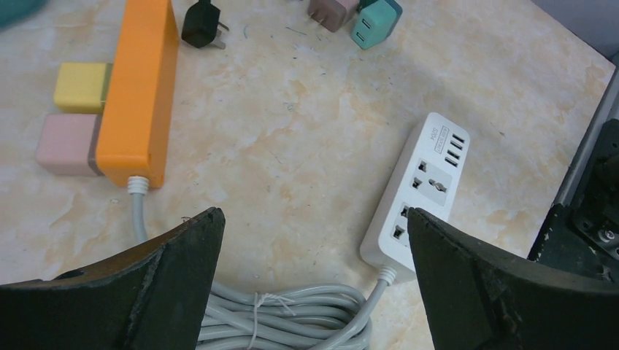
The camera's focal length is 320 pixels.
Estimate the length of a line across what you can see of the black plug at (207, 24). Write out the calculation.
Physical span ≈ 4.6 cm
Endpoints: (184, 19), (229, 29)
Span in the image = sqrt((229 - 184)^2 + (29 - 19)^2) = 46 px
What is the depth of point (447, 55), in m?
0.391
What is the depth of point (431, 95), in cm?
35.6
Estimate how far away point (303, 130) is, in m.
0.297
